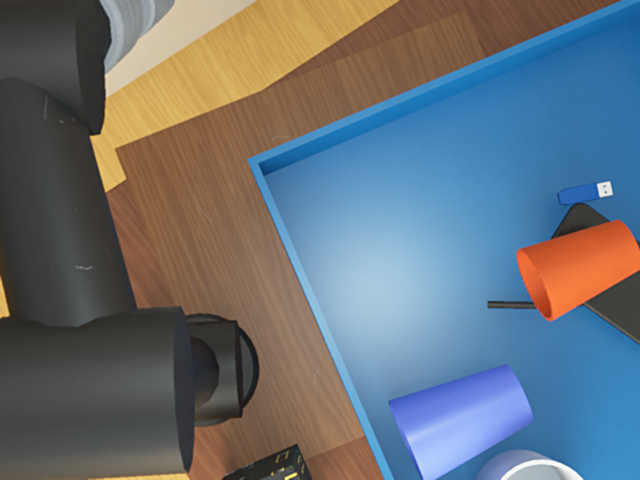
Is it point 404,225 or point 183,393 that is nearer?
point 183,393

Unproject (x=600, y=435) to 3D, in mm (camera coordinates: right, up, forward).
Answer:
(250, -175, 976)

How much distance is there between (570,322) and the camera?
0.99m

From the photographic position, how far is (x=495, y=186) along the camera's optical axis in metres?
1.00

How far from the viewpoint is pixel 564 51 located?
1.01 metres

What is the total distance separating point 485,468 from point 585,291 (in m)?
0.18

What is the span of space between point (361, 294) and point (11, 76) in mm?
514

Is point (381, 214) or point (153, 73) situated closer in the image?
point (381, 214)

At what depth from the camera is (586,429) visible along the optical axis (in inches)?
38.43

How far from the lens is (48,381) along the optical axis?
0.46 meters

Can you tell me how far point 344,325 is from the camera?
0.98 m

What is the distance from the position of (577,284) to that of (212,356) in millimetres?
310

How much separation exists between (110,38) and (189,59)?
3.948 ft

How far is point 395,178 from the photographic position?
99.9 centimetres

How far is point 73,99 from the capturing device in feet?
1.75

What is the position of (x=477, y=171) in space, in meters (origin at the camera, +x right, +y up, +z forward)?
(0.144, 0.063, 1.000)

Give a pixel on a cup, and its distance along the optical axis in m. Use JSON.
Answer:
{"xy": [577, 266], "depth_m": 0.892}

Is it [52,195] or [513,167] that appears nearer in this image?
[52,195]
